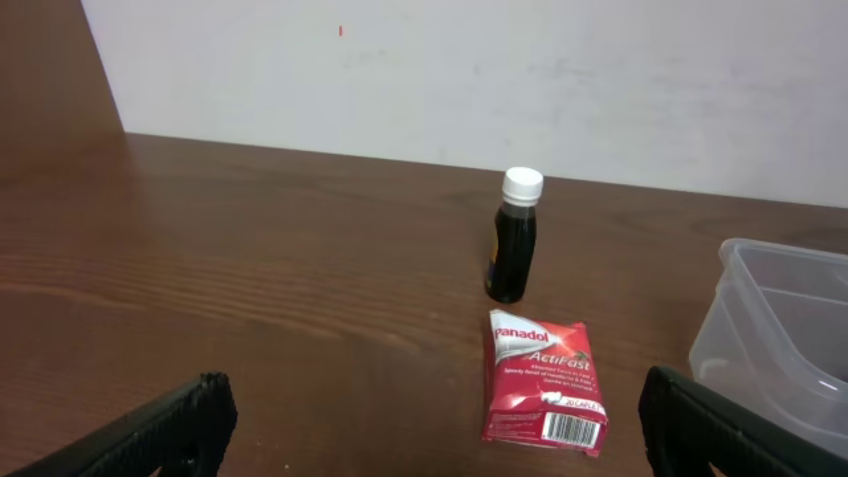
In the camera's view, would moving the gripper a little to the left bring it sideways nearer to the bottle at (510, 259)? no
Cropping in from just one edge, from which edge, bottom or top, would the packet at (546, 404) survive longer than the white cap at (522, 179)? top
If the photo is rotated 90 degrees clockwise, which ends up farther left: the bottle at (510, 259) or the packet at (546, 404)? the packet
